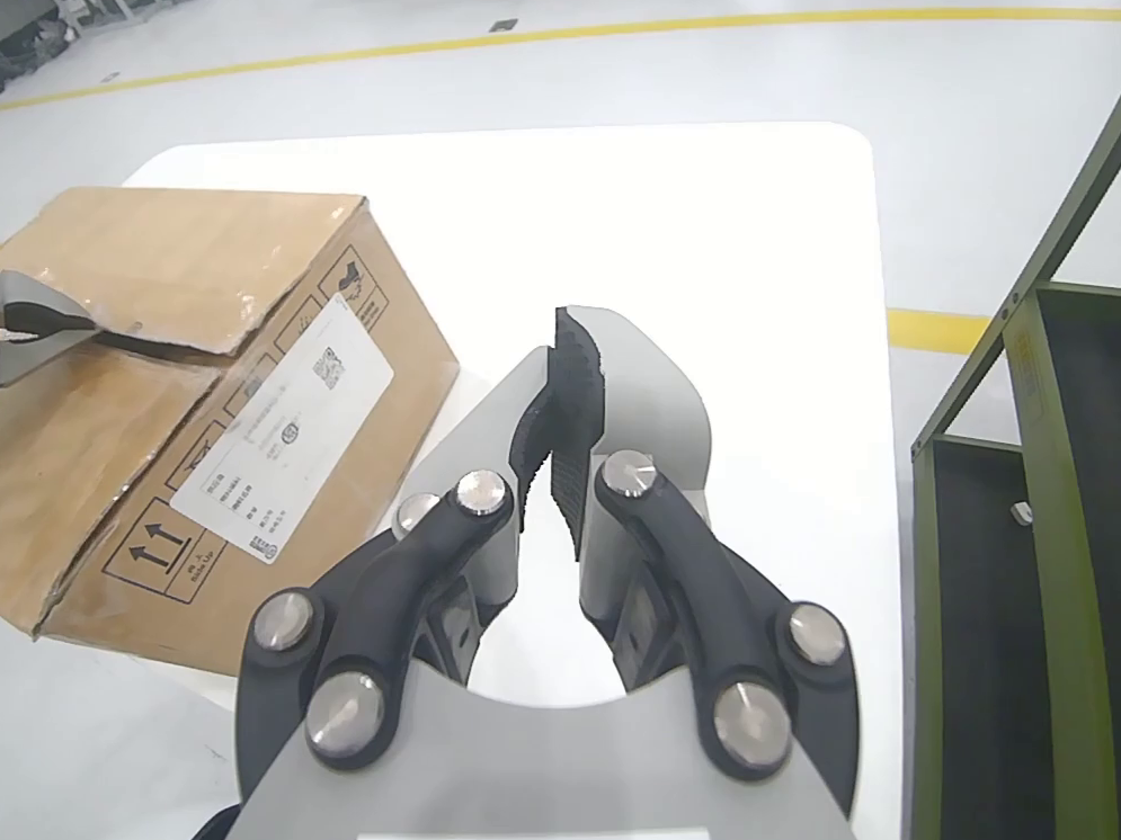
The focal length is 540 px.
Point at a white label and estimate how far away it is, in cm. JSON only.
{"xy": [282, 425], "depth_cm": 28.0}
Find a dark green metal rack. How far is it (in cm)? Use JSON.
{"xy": [1086, 475], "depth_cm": 43.3}
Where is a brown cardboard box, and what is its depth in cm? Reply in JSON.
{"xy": [117, 462], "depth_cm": 22.2}
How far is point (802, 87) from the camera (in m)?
1.61
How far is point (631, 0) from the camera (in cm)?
220.7
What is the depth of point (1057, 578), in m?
0.41
